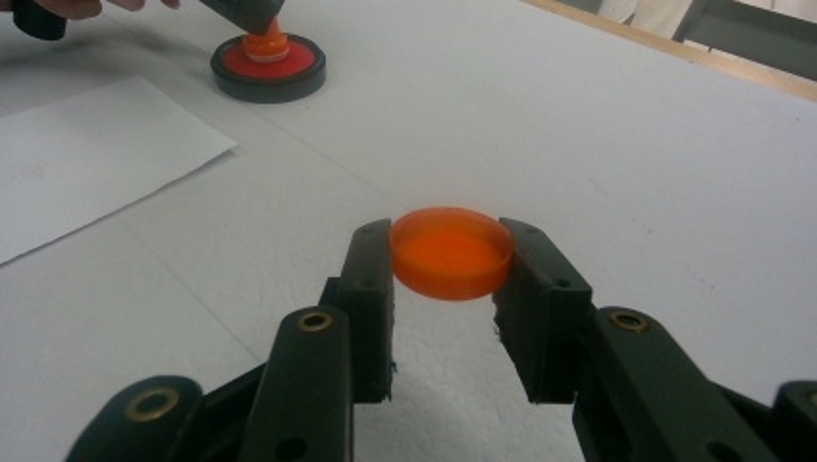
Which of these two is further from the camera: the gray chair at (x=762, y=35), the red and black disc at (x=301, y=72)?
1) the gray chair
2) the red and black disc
1)
